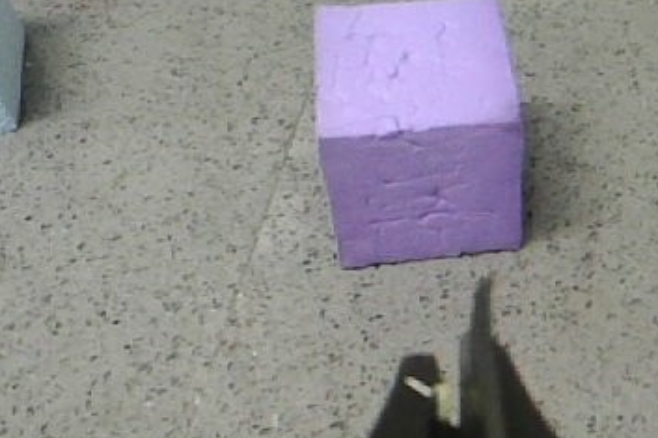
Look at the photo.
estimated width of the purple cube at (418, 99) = 0.056 m.
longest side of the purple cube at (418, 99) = 0.080 m.
